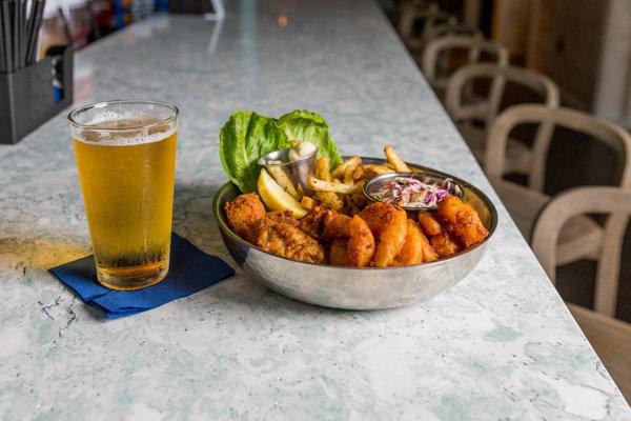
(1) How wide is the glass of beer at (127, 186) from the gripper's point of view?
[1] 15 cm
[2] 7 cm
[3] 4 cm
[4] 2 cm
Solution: [2]
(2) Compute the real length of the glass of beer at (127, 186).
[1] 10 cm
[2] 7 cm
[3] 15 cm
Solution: [3]
